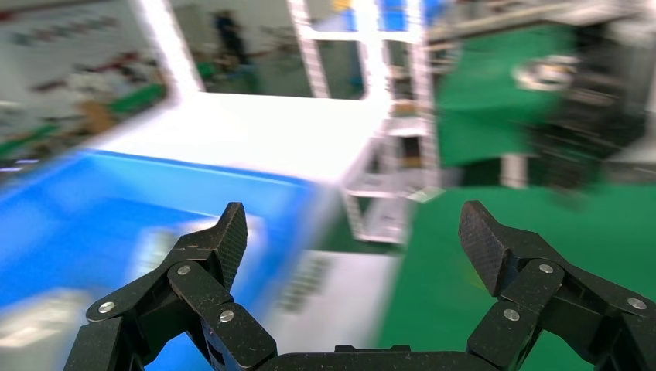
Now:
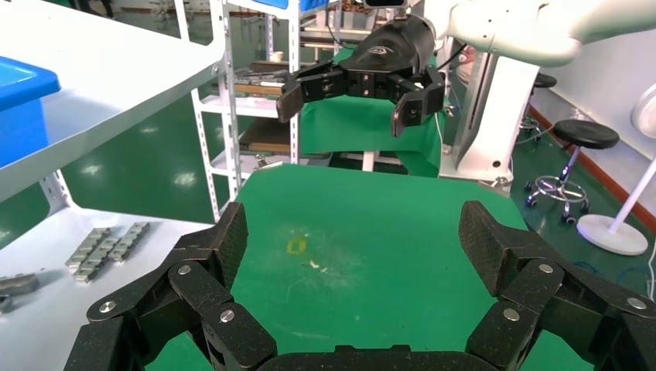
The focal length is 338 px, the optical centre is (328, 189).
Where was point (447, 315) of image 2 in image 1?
out of view
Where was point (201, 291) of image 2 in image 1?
on the gripper
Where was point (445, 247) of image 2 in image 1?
out of view
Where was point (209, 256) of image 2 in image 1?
on the gripper
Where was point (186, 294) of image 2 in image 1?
on the gripper
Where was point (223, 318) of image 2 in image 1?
on the gripper
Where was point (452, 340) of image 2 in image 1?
out of view
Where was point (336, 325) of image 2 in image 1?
out of view
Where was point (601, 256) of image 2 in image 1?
out of view
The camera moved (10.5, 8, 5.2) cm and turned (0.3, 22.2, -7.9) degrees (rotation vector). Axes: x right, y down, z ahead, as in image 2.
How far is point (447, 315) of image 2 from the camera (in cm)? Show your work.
In image 1: out of view, so can't triangulate
Depth ≈ 47.7 cm
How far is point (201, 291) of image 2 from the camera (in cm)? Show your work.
In image 1: it moves with the camera, so can't triangulate
Depth ≈ 9.7 cm
